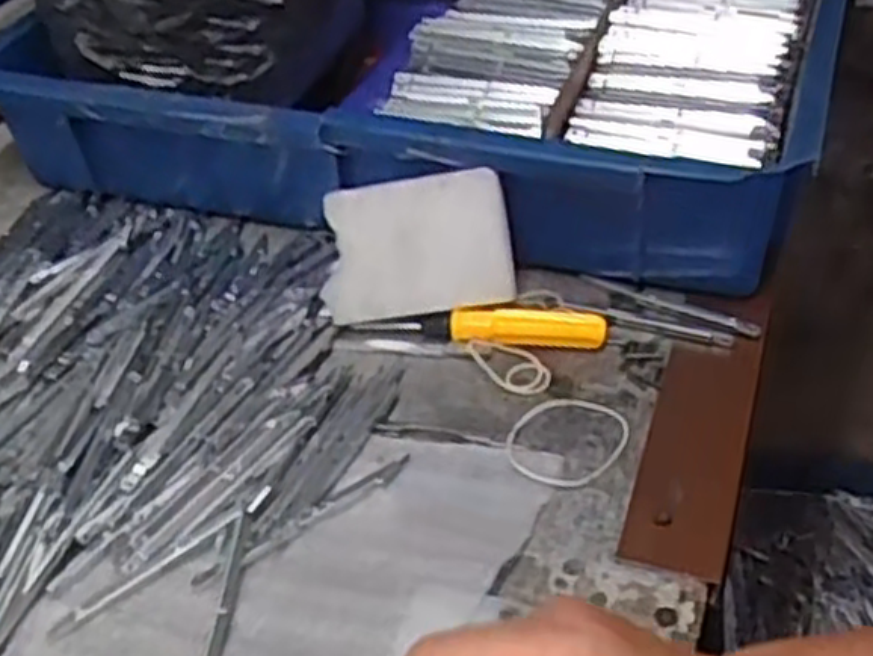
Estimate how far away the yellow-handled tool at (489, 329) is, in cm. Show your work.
Edge pixels: (339, 327), (607, 343)
Real span parallel to the image plane ≈ 12.3 cm
Span in the image = √((607 − 339)² + (343 − 327)²) = 268 px
Focal length ≈ 1060 px
Distance from the camera = focal length × real span ÷ span in the image = 1060 × 12.3 ÷ 268 = 48.6 cm
